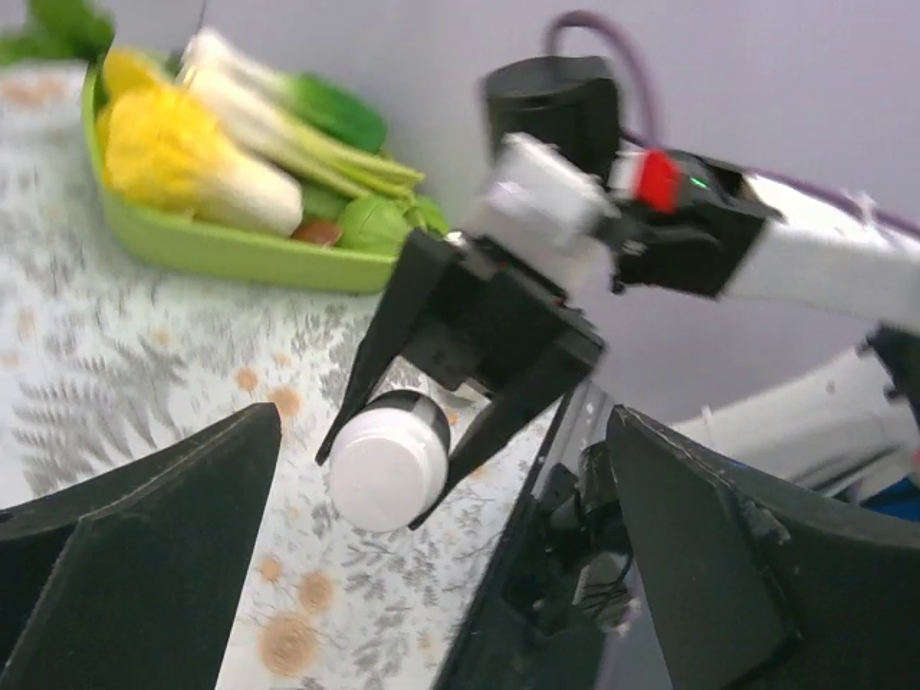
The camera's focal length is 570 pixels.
Input: Operator question: is the bottle at pixel (385, 460) to the gripper's left in this view? Return a boolean.
Output: True
Input: How far must the jaws travel forward to reach the level of the bottle at pixel (385, 460)?
Output: Approximately 2.3 centimetres
